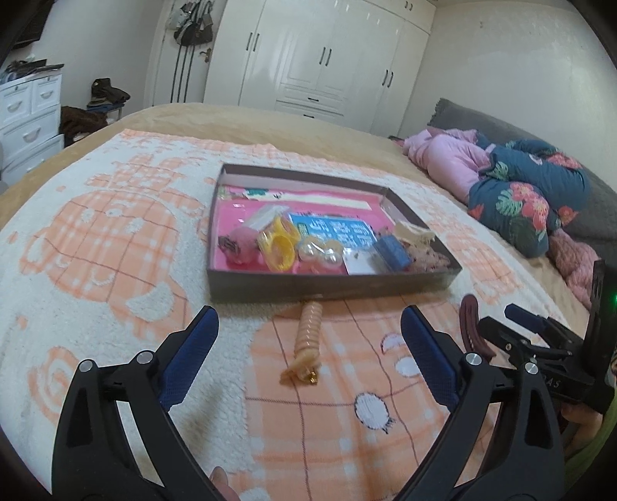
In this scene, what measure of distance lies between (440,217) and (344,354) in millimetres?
448

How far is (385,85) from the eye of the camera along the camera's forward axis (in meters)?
2.25

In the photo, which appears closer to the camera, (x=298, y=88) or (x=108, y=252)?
(x=108, y=252)

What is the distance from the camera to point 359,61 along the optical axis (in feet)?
6.71

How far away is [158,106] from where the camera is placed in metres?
0.95

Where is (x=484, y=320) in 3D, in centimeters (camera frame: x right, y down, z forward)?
(14.8, 6.2, 15.2)

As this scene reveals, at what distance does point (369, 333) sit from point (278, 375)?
0.09 meters

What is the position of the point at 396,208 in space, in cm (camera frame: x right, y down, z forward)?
(15.8, -6.6, 40.3)

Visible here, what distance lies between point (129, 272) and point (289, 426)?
0.18 meters

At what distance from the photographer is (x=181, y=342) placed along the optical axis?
0.07 m

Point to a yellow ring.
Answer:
(280, 245)

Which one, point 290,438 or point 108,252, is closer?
point 290,438

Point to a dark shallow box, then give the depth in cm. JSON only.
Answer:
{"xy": [332, 288], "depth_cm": 20.8}

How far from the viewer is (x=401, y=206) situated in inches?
15.54

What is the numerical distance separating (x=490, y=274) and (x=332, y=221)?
325 mm

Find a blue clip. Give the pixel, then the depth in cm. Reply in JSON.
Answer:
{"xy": [393, 251], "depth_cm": 25.2}

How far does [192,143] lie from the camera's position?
1.583ft

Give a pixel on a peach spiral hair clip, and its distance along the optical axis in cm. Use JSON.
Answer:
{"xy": [307, 339], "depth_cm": 16.4}

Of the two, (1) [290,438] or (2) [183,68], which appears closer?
(1) [290,438]

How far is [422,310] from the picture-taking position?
0.794ft

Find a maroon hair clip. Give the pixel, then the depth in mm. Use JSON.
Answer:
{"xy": [472, 328], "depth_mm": 220}

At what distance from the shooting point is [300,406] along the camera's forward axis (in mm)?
130
